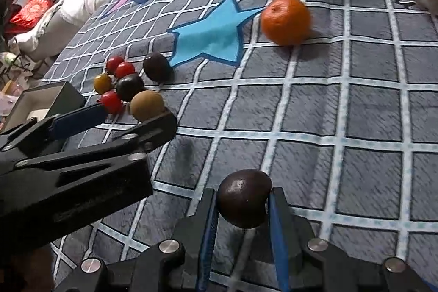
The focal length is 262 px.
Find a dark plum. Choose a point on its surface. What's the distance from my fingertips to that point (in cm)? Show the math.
Where the fingertips would meet: at (243, 203), depth ~ 12.9 cm
Dark plum: at (244, 197), depth ~ 11.3 cm
Ahead = object depth - fingertip depth = 11.3 - 12.9 = -1.6 cm
Right of the fingertips ~ 0.0 cm
Down from the fingertips ~ -0.8 cm
Straight-line distance = sqrt(ahead**2 + right**2 + down**2) = sqrt((-1.6)**2 + 0.0**2 + (-0.8)**2) = 1.8 cm
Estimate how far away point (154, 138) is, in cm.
14.7
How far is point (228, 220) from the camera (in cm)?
11.7
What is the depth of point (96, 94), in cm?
26.7
